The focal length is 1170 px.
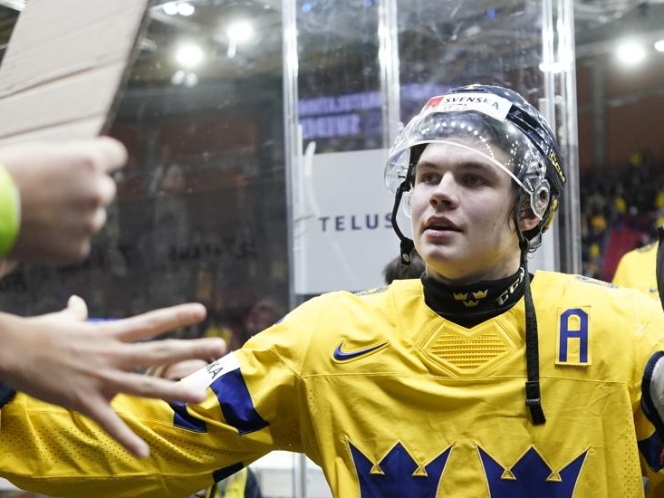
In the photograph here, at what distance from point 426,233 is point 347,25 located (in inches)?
95.0

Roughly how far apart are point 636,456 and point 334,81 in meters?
2.68

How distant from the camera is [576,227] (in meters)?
3.81

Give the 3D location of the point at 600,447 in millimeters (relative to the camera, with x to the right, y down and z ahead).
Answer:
(461, 342, 1969)

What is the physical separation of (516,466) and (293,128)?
2.63 meters

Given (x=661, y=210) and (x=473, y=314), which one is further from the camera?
(x=661, y=210)

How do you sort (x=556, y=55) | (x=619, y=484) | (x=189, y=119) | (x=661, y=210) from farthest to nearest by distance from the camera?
1. (x=661, y=210)
2. (x=189, y=119)
3. (x=556, y=55)
4. (x=619, y=484)

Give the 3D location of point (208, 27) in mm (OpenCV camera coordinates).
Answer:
(-671, -1217, 6576)

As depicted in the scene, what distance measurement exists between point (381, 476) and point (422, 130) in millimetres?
670

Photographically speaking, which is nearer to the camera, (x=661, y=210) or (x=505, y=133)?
(x=505, y=133)

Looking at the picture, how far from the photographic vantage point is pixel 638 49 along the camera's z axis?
13.4m

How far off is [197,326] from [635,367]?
25.8 feet

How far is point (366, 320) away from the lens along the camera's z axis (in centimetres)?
218

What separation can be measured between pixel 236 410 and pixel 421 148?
2.08 feet

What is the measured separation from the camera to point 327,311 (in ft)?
7.22

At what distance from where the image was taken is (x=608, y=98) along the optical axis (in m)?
14.0

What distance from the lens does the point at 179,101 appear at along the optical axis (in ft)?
24.9

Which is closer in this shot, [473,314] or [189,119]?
[473,314]

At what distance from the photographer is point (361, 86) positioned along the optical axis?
438cm

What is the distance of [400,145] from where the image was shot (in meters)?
2.31

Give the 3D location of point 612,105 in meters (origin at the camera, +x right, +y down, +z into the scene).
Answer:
(3.41, -1.75, 14.02)

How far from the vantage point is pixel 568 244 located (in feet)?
12.7

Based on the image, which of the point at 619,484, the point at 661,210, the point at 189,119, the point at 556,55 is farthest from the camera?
the point at 661,210
